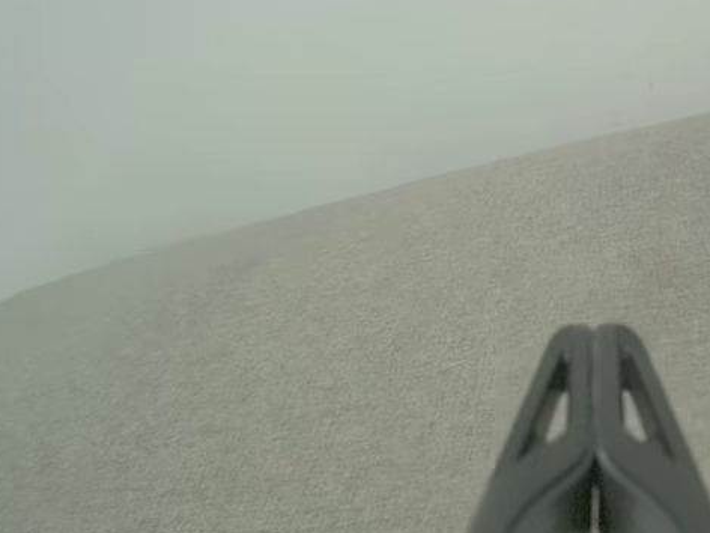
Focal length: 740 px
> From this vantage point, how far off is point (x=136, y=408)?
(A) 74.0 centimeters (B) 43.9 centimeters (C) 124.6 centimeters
B
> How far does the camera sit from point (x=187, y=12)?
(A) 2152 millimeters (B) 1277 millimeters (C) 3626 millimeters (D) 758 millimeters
D
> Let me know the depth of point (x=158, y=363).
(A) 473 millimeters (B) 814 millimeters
A
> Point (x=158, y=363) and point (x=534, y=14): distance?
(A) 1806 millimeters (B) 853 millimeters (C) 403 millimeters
C
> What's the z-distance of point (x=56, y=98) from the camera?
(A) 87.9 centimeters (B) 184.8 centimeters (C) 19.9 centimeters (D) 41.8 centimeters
A
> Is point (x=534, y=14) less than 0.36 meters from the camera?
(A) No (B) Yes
A
